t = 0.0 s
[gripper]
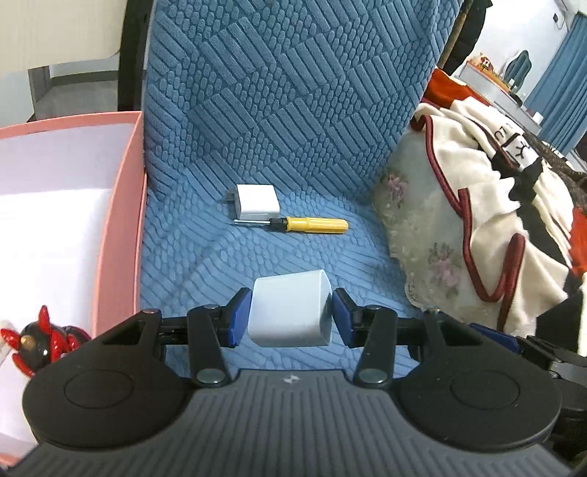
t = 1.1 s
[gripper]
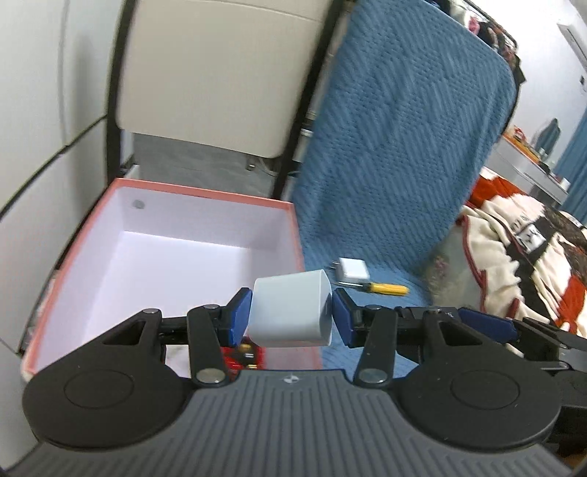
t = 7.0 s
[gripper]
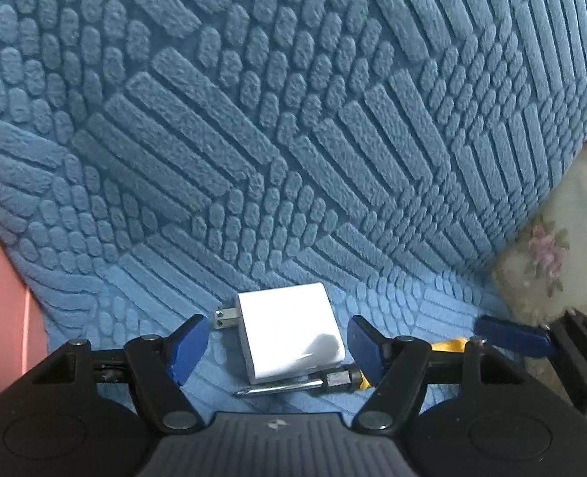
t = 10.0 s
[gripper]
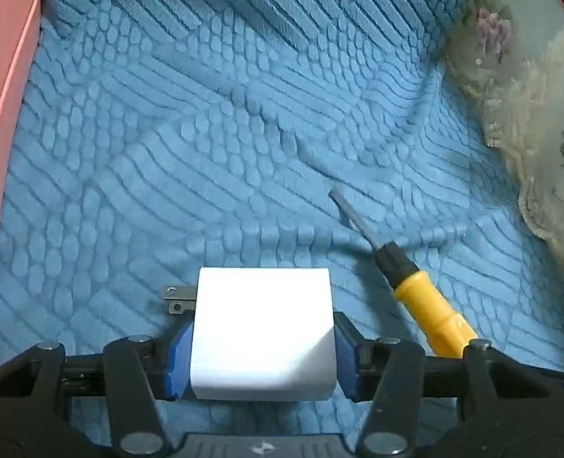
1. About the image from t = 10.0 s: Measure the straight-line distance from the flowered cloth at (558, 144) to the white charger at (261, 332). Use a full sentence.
The white charger at (261, 332) lies at a distance from the flowered cloth at (558, 144) of about 27.6 centimetres.
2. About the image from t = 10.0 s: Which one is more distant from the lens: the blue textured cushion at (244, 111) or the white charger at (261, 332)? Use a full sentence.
Between the blue textured cushion at (244, 111) and the white charger at (261, 332), the one lying at greater depth is the blue textured cushion.
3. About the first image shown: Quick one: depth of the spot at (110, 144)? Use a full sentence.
From the lens, the spot at (110, 144) is about 28.6 centimetres away.
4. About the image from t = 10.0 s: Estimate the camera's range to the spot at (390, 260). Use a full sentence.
Looking through the camera, the spot at (390, 260) is about 20.4 centimetres away.
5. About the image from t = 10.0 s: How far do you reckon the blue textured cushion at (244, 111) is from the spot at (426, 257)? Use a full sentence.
The estimated distance from the spot at (426, 257) to the blue textured cushion at (244, 111) is 14.7 centimetres.
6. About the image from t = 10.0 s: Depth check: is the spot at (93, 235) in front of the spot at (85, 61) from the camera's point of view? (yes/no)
yes
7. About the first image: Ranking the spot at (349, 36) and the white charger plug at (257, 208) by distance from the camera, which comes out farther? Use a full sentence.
Of the spot at (349, 36) and the white charger plug at (257, 208), the more distant from the viewpoint is the white charger plug at (257, 208).
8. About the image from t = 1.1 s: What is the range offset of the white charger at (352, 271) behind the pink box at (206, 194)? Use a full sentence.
The depth offset of the white charger at (352, 271) relative to the pink box at (206, 194) is 9.8 centimetres.
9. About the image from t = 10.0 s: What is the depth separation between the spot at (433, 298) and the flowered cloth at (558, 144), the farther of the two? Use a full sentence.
The difference in camera distance, the flowered cloth at (558, 144) minus the spot at (433, 298), is 9.0 centimetres.
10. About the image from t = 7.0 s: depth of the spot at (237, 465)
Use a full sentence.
Seen from the camera, the spot at (237, 465) lies at a depth of 4.8 centimetres.
